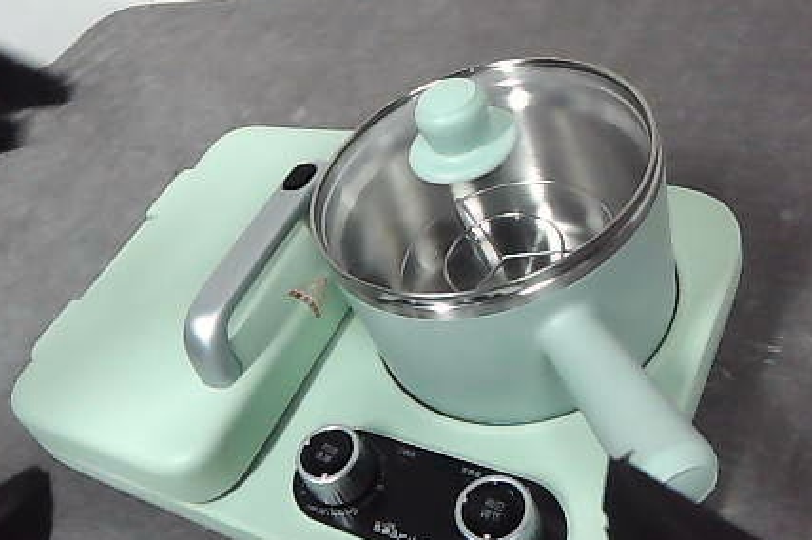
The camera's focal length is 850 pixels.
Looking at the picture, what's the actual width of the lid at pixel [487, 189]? 10.1 cm
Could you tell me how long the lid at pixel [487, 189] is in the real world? 15.4 cm
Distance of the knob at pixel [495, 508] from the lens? 35.4 cm
